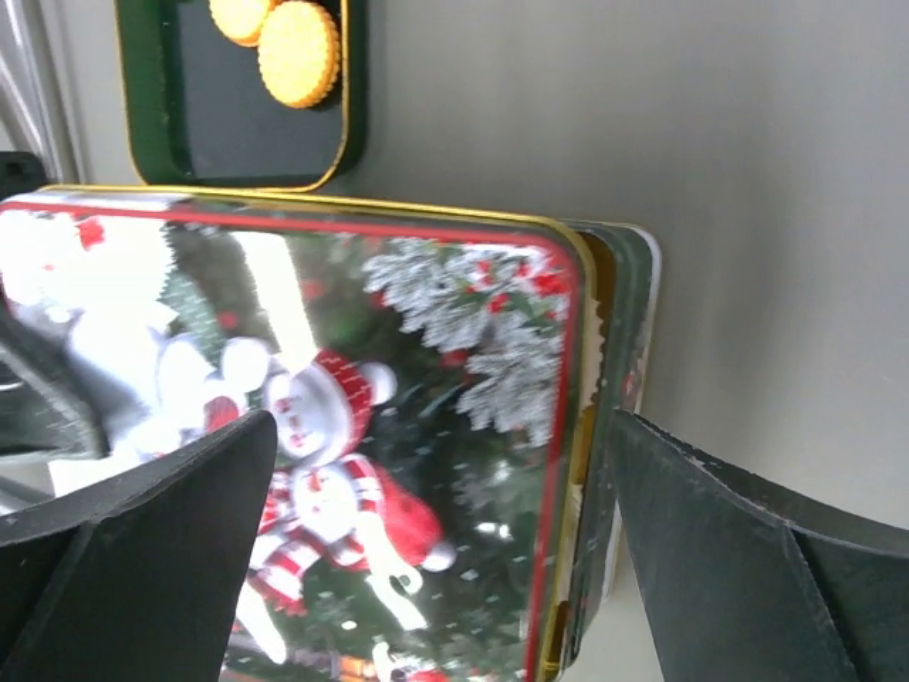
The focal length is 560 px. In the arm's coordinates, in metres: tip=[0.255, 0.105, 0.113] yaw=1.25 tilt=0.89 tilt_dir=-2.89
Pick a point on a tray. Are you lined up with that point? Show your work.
Tray: pixel (206, 124)
Spot straight below the gripper: (440, 421)
Gap right in the image ~ -0.229 m
Gap up in the image ~ 0.119 m
Image right, in the arm's axes = (cos(yaw), sin(yaw)) = (cos(1.25), sin(1.25)) = (0.315, 0.949)
Image up, in the arm's axes = (-sin(yaw), cos(yaw)) = (-0.949, 0.315)
Move = gap right * image right + gap up * image up = -0.229 * (0.315, 0.949) + 0.119 * (-0.949, 0.315) = (-0.185, -0.180) m
Target = tip + move = (0.255, 0.105) + (-0.185, -0.180) = (0.070, -0.075) m
Length of the move = sqrt((-0.185)**2 + (-0.180)**2) = 0.258 m
Lined up (within 0.02 m)? 0.258 >= 0.02, so no
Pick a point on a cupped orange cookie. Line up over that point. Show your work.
Cupped orange cookie: pixel (298, 41)
Spot straight below the gripper: (440, 421)
Gap right in the image ~ -0.134 m
Gap up in the image ~ 0.143 m
Image right, in the arm's axes = (cos(yaw), sin(yaw)) = (cos(1.25), sin(1.25)) = (0.315, 0.949)
Image up, in the arm's axes = (-sin(yaw), cos(yaw)) = (-0.949, 0.315)
Move = gap right * image right + gap up * image up = -0.134 * (0.315, 0.949) + 0.143 * (-0.949, 0.315) = (-0.178, -0.082) m
Target = tip + move = (0.255, 0.105) + (-0.178, -0.082) = (0.077, 0.023) m
Length of the move = sqrt((-0.178)**2 + (-0.082)**2) = 0.196 m
Lined up before moving (within 0.02 m)? 0.196 >= 0.02, so no
